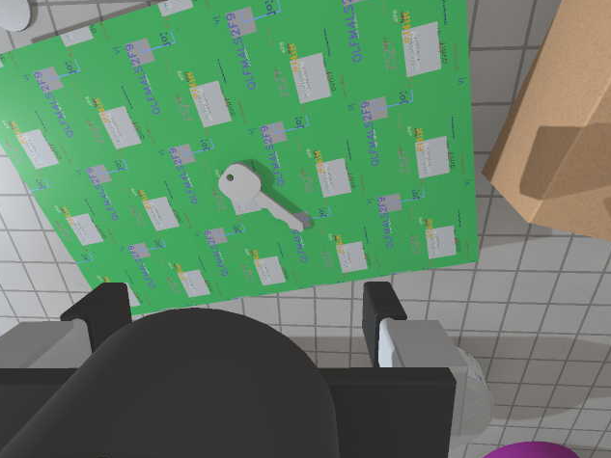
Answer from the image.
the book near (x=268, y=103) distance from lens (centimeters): 18.6
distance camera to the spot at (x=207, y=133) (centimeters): 19.6
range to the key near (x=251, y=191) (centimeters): 20.6
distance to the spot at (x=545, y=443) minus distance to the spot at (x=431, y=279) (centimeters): 7.0
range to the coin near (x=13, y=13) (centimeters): 19.1
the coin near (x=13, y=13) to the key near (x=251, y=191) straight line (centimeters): 14.7
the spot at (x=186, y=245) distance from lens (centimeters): 23.0
